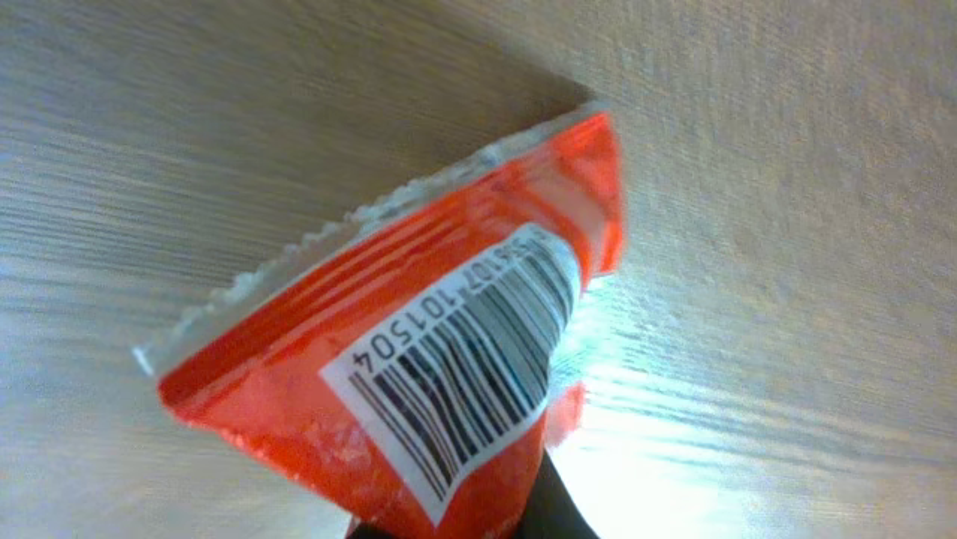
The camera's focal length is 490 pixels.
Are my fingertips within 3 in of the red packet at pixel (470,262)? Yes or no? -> Yes
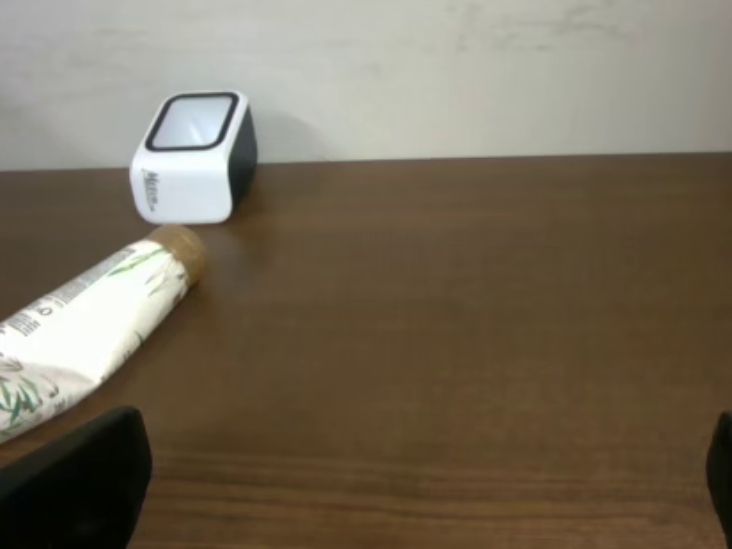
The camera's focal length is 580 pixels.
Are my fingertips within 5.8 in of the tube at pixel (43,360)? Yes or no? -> No
